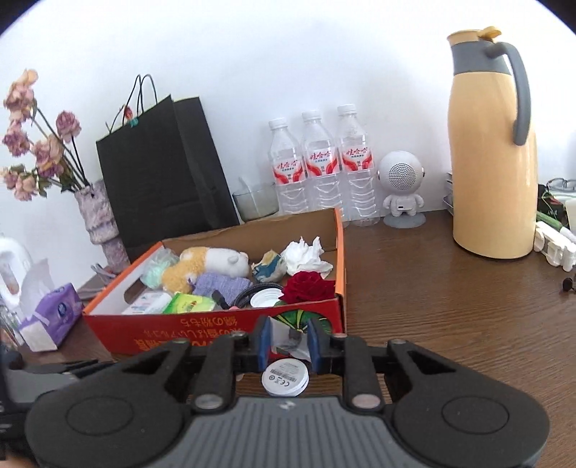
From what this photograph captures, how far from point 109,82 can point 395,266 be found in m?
0.770

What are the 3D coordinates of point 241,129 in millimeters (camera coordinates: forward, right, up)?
(486, -94, 258)

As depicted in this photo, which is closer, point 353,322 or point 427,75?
point 353,322

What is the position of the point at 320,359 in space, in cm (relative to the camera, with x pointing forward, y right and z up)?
(9.2, 1.1, -3.6)

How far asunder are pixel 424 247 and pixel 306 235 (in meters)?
0.183

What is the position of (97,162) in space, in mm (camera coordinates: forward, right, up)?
(566, -532, 269)

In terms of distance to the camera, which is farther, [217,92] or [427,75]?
[217,92]

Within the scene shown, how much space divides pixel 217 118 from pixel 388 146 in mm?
344

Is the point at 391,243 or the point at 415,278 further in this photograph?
the point at 391,243

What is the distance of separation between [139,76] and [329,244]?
1.885 ft

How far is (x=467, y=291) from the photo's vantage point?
25.6 cm

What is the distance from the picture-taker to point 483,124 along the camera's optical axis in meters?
0.227

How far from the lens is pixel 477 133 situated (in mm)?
240

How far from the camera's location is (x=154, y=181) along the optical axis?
450 mm

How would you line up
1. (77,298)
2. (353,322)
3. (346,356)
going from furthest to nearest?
(77,298), (353,322), (346,356)

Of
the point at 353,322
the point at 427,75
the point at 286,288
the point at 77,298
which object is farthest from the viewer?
the point at 77,298

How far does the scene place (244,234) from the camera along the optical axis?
0.431 metres

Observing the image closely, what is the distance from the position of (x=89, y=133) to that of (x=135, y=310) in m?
0.590

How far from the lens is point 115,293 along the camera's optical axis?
337mm

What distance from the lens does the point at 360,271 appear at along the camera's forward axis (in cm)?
35.3

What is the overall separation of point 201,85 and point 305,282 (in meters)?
0.464

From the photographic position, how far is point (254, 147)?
0.499m

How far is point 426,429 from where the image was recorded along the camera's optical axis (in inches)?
1.68
